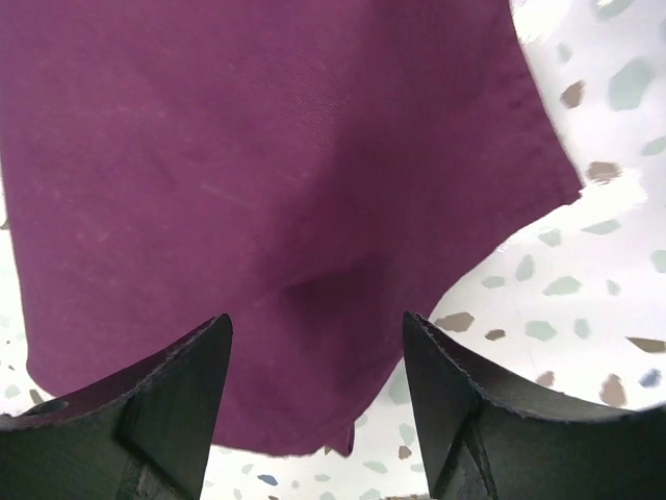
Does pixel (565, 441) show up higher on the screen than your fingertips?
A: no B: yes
A
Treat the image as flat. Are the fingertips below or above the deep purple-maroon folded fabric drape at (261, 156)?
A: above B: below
B
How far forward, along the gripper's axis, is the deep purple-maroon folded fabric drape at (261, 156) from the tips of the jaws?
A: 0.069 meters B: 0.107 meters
A
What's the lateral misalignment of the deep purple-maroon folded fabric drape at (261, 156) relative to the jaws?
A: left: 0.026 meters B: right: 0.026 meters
A
